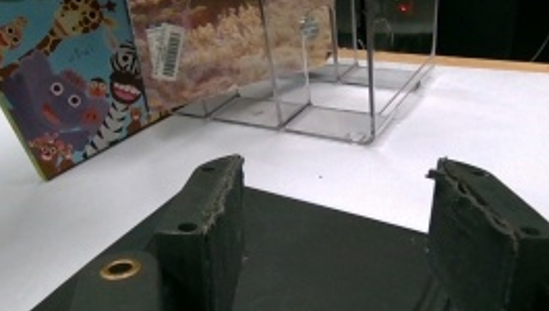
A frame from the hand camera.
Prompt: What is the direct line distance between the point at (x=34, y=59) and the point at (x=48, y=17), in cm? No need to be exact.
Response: Around 3 centimetres

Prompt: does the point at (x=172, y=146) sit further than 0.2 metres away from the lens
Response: Yes

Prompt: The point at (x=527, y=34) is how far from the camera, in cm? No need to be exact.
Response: Around 158 centimetres

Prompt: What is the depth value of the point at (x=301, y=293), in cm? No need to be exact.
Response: Around 17 centimetres

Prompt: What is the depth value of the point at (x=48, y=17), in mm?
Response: Around 339 millimetres

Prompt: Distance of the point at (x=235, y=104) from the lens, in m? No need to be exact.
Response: Around 0.42 metres

